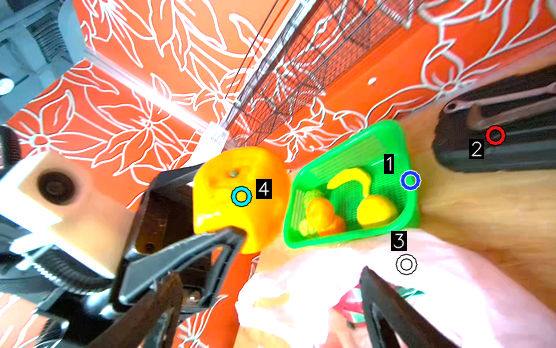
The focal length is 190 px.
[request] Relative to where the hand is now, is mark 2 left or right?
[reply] right
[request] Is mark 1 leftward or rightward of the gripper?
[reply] right
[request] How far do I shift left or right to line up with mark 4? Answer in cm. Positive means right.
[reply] -1.7
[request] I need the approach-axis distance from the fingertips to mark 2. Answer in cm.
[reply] 22.2
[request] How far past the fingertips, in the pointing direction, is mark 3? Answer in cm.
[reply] 11.1
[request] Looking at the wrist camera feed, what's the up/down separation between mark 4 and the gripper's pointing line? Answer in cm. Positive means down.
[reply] -2.1
